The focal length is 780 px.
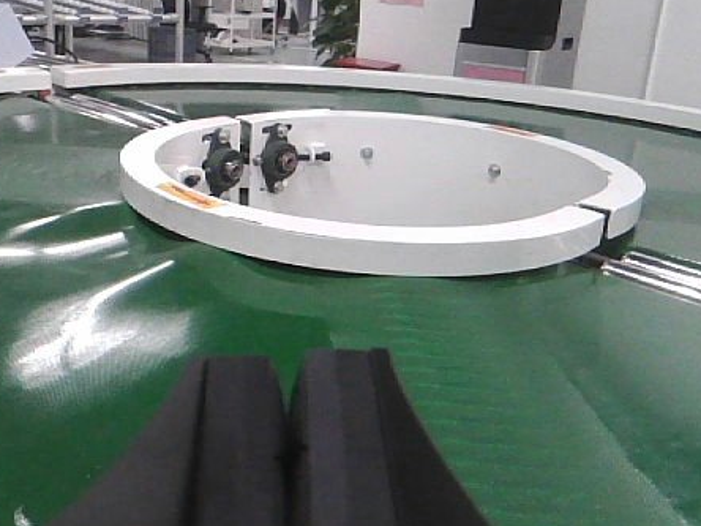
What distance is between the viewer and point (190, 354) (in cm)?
50.1

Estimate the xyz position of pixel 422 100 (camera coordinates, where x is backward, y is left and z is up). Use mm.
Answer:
(-1562, -146, 329)

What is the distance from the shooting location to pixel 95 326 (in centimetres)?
52.3

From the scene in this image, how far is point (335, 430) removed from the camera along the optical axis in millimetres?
98

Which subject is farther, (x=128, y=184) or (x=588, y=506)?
(x=128, y=184)

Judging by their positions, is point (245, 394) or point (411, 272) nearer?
point (245, 394)

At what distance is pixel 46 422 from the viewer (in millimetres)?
417

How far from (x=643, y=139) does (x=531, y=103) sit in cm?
31.3

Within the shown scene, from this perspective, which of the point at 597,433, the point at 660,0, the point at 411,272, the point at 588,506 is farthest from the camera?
the point at 660,0

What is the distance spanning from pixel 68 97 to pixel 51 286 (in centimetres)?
84.4

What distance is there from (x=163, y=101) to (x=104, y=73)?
0.168 metres

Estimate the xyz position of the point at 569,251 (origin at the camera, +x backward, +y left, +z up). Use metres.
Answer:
(-0.714, -0.195, 0.011)

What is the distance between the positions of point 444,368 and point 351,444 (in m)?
0.429

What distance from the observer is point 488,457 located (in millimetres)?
433

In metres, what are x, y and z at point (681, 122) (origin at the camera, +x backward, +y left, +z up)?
(-1.437, -0.591, 0.255)

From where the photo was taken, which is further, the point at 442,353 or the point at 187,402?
the point at 442,353

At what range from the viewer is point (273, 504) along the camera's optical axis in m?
0.090

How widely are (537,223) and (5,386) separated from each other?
1.523ft

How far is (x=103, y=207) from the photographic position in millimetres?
761

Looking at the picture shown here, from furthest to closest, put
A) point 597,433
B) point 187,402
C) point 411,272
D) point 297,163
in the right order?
point 297,163
point 411,272
point 597,433
point 187,402

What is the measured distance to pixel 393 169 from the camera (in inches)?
46.24

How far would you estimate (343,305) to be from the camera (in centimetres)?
59.6

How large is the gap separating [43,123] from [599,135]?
2.958 ft
